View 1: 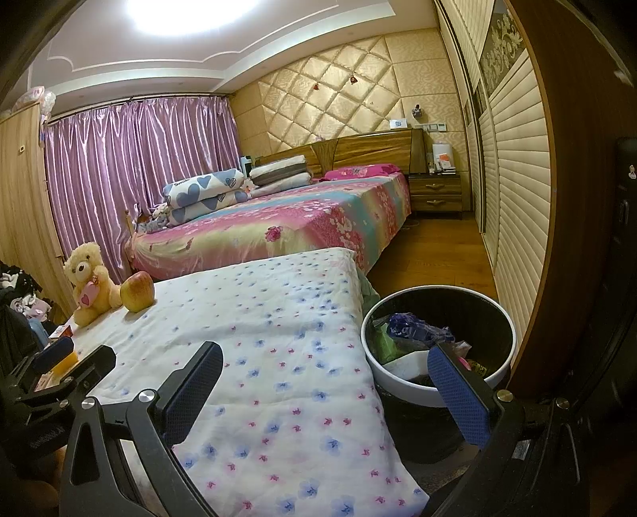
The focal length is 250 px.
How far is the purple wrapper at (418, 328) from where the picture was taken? 0.27 meters
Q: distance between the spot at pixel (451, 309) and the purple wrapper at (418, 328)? 0.12 meters
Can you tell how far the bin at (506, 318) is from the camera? 0.26 meters
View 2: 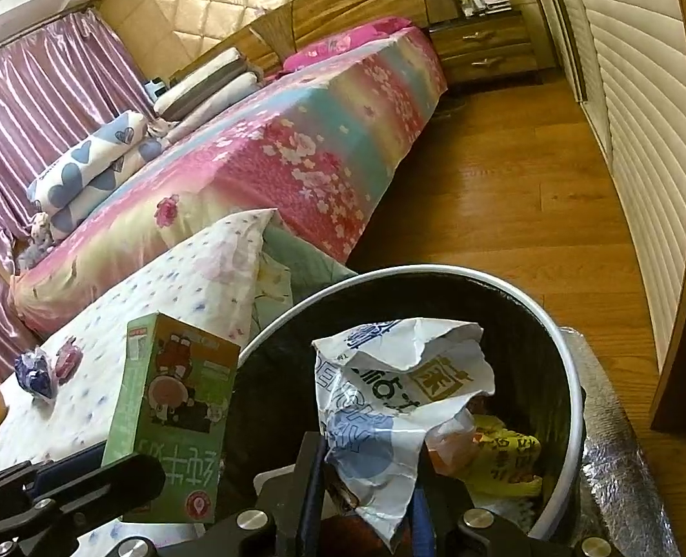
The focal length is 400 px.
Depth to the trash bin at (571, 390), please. 0.13 meters
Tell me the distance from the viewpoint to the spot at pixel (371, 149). 1.07 meters
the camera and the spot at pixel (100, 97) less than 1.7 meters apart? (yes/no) no
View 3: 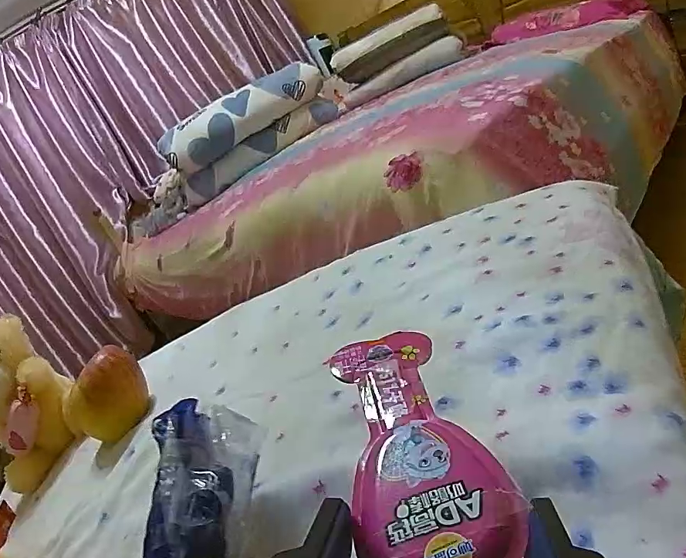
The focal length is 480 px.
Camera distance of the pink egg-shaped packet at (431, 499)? 0.10 meters
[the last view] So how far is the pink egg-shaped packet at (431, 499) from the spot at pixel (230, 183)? 1.79 meters
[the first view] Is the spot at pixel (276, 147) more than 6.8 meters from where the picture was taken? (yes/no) no
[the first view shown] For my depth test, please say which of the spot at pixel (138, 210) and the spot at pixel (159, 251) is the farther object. the spot at pixel (138, 210)
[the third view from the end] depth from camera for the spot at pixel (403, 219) 1.88 meters
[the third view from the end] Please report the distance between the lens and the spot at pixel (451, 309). 0.35 meters
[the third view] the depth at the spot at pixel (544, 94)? 0.76 meters
